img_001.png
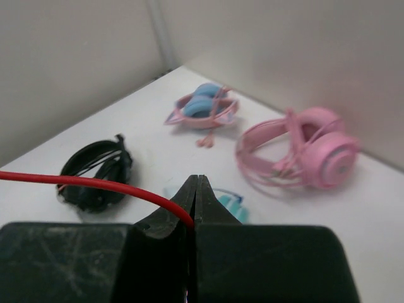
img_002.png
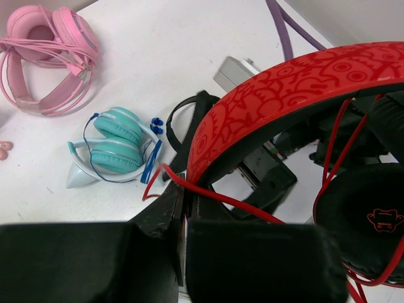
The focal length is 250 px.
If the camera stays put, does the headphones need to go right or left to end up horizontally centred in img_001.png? Left.
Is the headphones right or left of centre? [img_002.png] Left.
